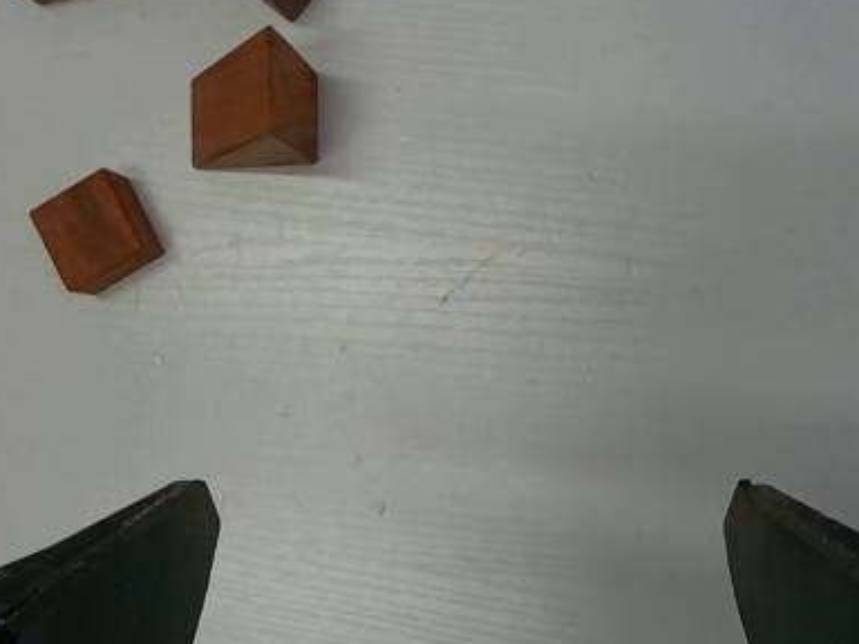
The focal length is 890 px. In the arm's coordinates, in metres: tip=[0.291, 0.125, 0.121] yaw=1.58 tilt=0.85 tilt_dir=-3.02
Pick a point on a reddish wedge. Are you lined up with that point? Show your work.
Reddish wedge: pixel (253, 101)
Spot straight below the gripper: (520, 444)
Gap right in the picture ~ -0.072 m
Gap up in the picture ~ 0.099 m
Picture right, in the arm's axes = (cos(yaw), sin(yaw)) = (cos(1.58), sin(1.58)) = (-0.009, 1.000)
Picture up, in the arm's axes = (-sin(yaw), cos(yaw)) = (-1.000, -0.009)
Move = gap right * picture right + gap up * picture up = -0.072 * (-0.009, 1.000) + 0.099 * (-1.000, -0.009) = (-0.098, -0.073) m
Target = tip + move = (0.291, 0.125) + (-0.098, -0.073) = (0.193, 0.052) m
Distance to move = sqrt((-0.098)**2 + (-0.073)**2) = 0.122 m
Lined up (within 0.02 m)? 0.122 >= 0.02, so no
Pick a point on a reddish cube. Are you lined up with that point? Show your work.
Reddish cube: pixel (99, 226)
Spot straight below the gripper: (520, 444)
Gap right in the picture ~ -0.129 m
Gap up in the picture ~ 0.067 m
Picture right, in the arm's axes = (cos(yaw), sin(yaw)) = (cos(1.58), sin(1.58)) = (-0.009, 1.000)
Picture up, in the arm's axes = (-sin(yaw), cos(yaw)) = (-1.000, -0.009)
Move = gap right * picture right + gap up * picture up = -0.129 * (-0.009, 1.000) + 0.067 * (-1.000, -0.009) = (-0.066, -0.130) m
Target = tip + move = (0.291, 0.125) + (-0.066, -0.130) = (0.225, -0.005) m
Distance to move = sqrt((-0.066)**2 + (-0.130)**2) = 0.146 m
Lined up (within 0.02 m)? 0.146 >= 0.02, so no
